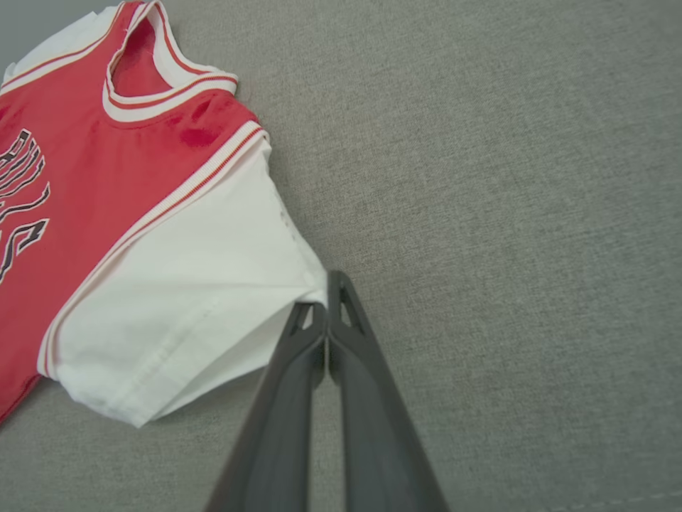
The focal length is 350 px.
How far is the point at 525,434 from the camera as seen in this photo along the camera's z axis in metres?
0.127

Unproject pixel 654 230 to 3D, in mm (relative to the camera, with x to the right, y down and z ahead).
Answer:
(115, -9, 133)

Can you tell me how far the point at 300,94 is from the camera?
0.194m

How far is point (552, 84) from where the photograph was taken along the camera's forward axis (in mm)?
161

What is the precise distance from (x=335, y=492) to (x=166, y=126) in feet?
0.682

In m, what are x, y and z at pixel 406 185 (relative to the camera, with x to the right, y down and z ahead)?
(0.030, -0.032, 0.160)

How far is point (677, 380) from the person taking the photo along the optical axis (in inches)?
4.71

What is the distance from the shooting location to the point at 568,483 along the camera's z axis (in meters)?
0.122

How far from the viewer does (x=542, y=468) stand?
124mm

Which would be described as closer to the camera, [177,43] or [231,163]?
[231,163]

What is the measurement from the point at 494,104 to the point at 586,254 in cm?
7.8

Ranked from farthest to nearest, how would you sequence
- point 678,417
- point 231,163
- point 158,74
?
point 158,74, point 231,163, point 678,417

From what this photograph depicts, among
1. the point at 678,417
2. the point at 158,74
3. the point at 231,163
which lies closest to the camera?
the point at 678,417

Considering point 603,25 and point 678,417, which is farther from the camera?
point 603,25

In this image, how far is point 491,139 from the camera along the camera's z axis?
6.23 inches

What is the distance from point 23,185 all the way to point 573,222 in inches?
12.82

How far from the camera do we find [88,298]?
15.0cm

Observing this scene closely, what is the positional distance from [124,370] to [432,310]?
126 millimetres

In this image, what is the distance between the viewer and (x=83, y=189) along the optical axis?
20.4 cm

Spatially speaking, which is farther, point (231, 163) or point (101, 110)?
point (101, 110)

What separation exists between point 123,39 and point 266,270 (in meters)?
0.251

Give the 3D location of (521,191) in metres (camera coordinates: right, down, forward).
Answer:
(0.074, -0.026, 0.148)

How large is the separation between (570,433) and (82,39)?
1.359 ft
